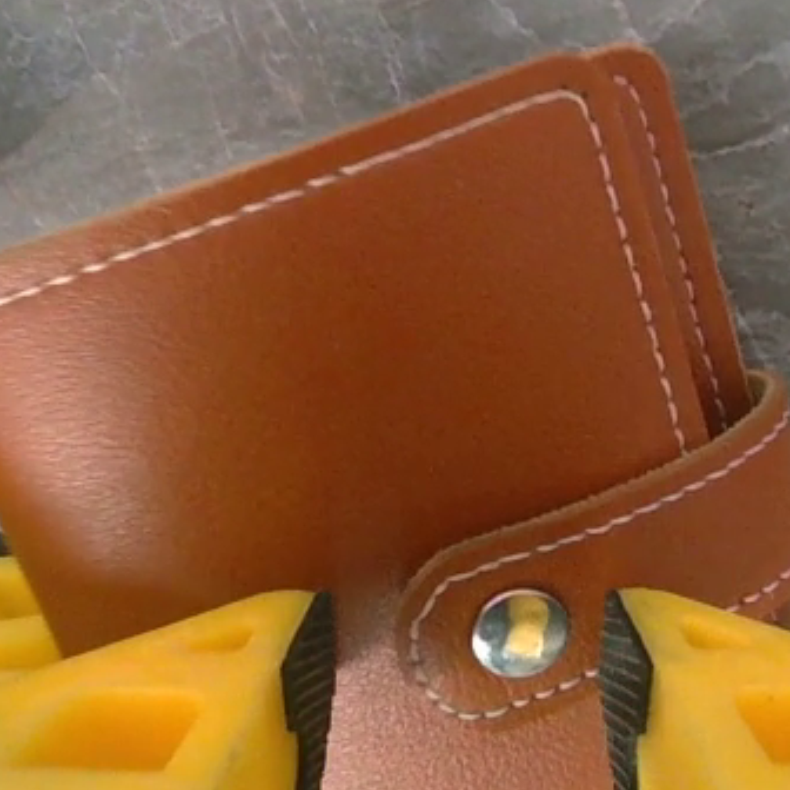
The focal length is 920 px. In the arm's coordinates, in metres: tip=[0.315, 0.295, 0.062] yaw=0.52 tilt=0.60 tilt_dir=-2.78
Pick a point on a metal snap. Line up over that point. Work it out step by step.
Metal snap: at (518, 631)
Spot straight below the gripper: (466, 629)
Error right in the picture ~ 0.005 m
Error up in the picture ~ 0.001 m
Picture right, in the arm's axes = (cos(yaw), sin(yaw)) = (cos(0.52), sin(0.52)) = (0.868, 0.497)
Picture up, in the arm's axes = (-sin(yaw), cos(yaw)) = (-0.497, 0.868)
Move = error right * picture right + error up * picture up = 0.005 * (0.868, 0.497) + 0.001 * (-0.497, 0.868) = (0.004, 0.003) m
Goal = tip + move = (0.315, 0.295) + (0.004, 0.003) = (0.319, 0.298) m
Distance to move = sqrt(0.004**2 + 0.003**2) = 0.005 m
Lined up before the move (within 0.02 m)? 0.005 < 0.02, so yes
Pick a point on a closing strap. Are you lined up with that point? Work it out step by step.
Closing strap: at (643, 516)
Spot straight below the gripper: (466, 629)
Error right in the picture ~ 0.013 m
Error up in the picture ~ 0.011 m
Picture right, in the arm's axes = (cos(yaw), sin(yaw)) = (cos(0.52), sin(0.52)) = (0.868, 0.497)
Picture up, in the arm's axes = (-sin(yaw), cos(yaw)) = (-0.497, 0.868)
Move = error right * picture right + error up * picture up = 0.013 * (0.868, 0.497) + 0.011 * (-0.497, 0.868) = (0.006, 0.016) m
Goal = tip + move = (0.315, 0.295) + (0.006, 0.016) = (0.321, 0.311) m
Distance to move = sqrt(0.006**2 + 0.016**2) = 0.017 m
Lined up (within 0.02 m)? 0.017 < 0.02, so yes
